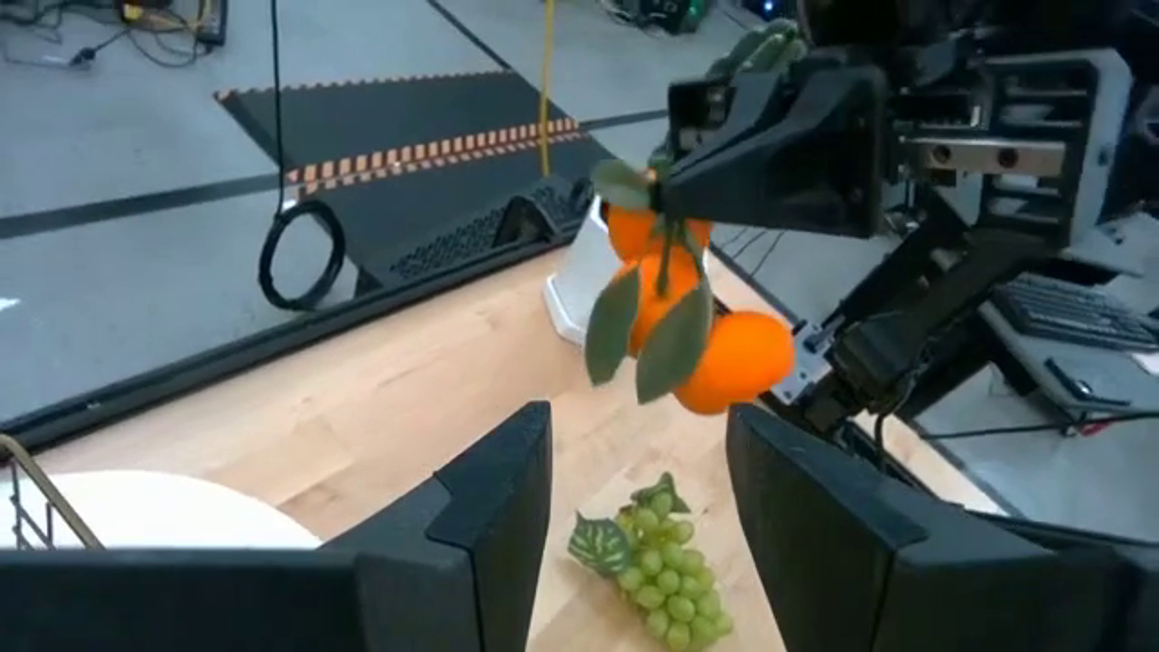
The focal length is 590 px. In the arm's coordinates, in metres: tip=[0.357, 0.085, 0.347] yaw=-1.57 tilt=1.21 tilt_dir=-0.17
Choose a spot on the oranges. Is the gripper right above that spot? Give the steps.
Oranges: at (714, 354)
Spot straight below the gripper: below the picture
Gap right in the picture ≈ 0.051 m
Gap up in the picture ≈ 0.071 m
Picture right, in the arm's axes = (cos(yaw), sin(yaw)) = (cos(-1.57), sin(-1.57)) = (0.001, -1.000)
Picture up, in the arm's axes = (-sin(yaw), cos(yaw)) = (1.000, 0.001)
Move = gap right · picture right + gap up · picture up = 0.051 · (0.001, -1.000) + 0.071 · (1.000, 0.001) = (0.071, -0.051) m
Goal = tip + move = (0.357, 0.085) + (0.071, -0.051) = (0.428, 0.034) m
Length of the move = √(0.071² + (-0.051)²) = 0.087 m
Lined up (within 0.02 m)? 0.087 ≥ 0.02, so no
